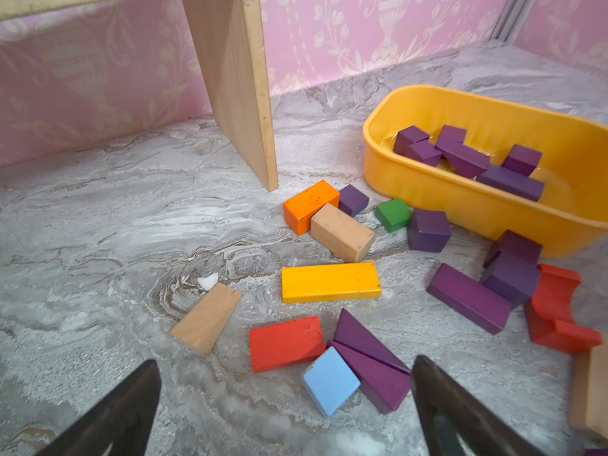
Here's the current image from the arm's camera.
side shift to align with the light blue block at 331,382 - Right by 3 centimeters.
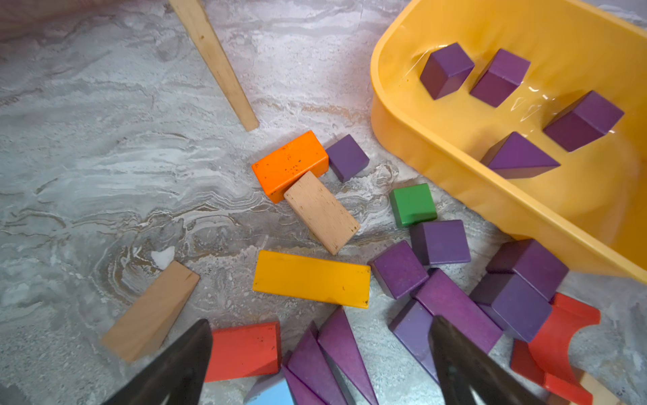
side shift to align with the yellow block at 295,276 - Left by 2 centimeters.
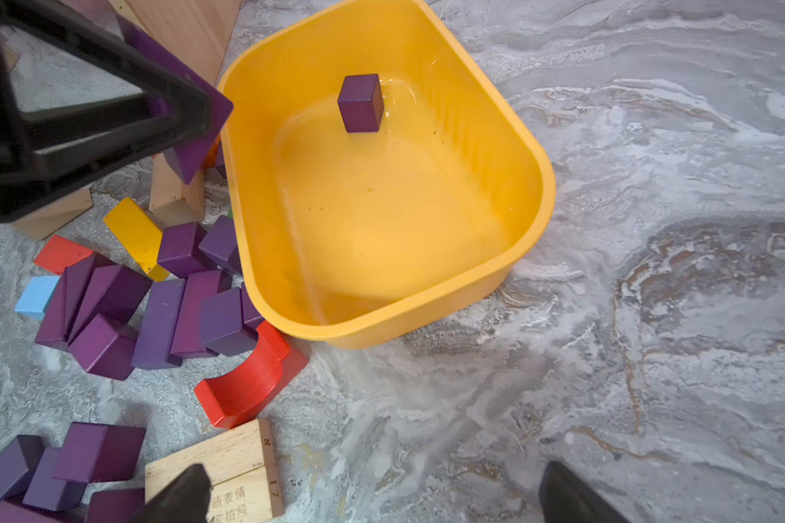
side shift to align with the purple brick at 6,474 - Left by 24 centimeters.
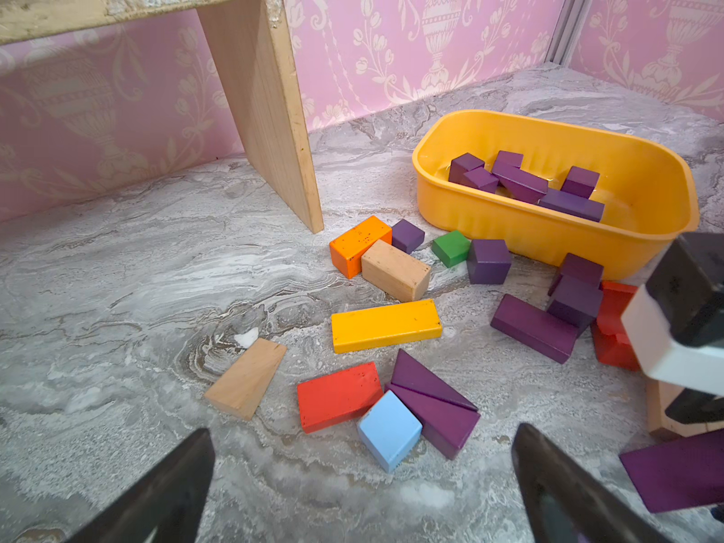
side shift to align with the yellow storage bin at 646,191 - Right by 30 centimeters.
